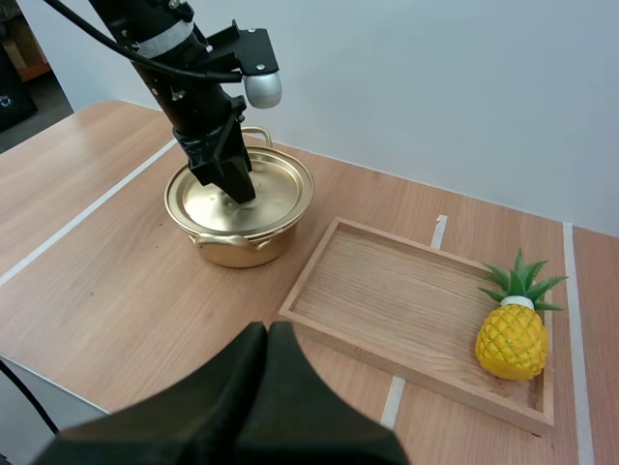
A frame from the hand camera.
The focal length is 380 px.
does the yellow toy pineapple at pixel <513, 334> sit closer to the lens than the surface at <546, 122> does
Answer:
Yes.
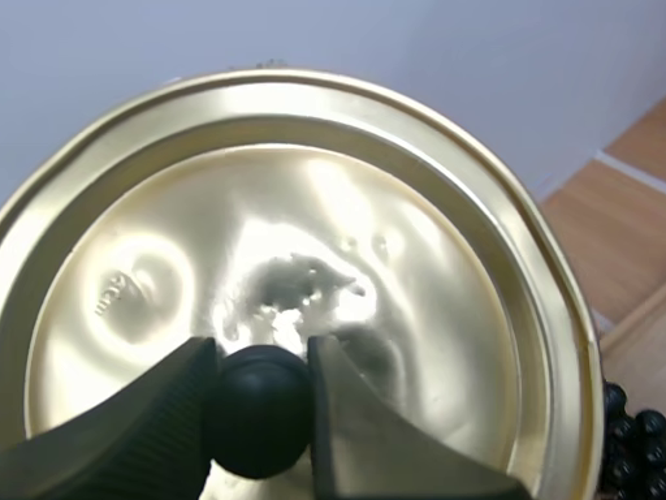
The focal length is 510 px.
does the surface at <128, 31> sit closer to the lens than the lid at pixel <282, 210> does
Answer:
No.
